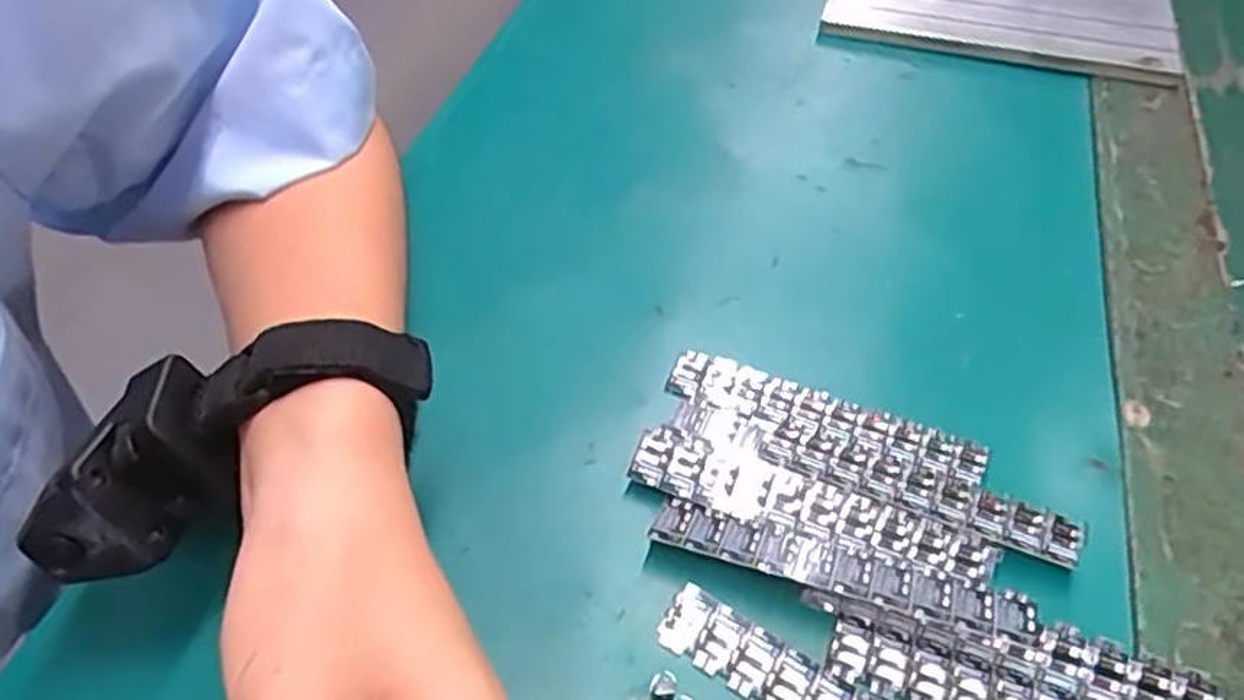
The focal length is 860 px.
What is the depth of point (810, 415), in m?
0.29
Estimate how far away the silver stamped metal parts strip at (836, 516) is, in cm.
27.0
